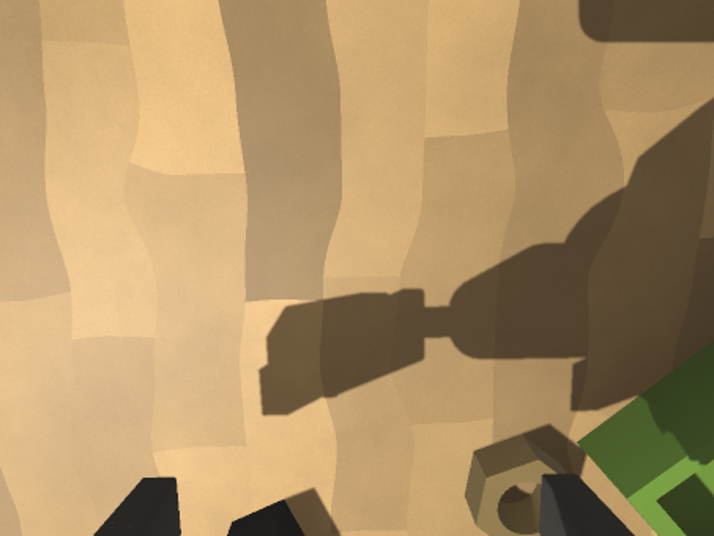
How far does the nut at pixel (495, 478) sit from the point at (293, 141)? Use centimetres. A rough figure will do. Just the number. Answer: 13
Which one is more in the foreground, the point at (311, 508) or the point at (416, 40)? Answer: point at (416, 40)
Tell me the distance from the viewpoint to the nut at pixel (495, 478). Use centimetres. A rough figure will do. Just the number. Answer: 16
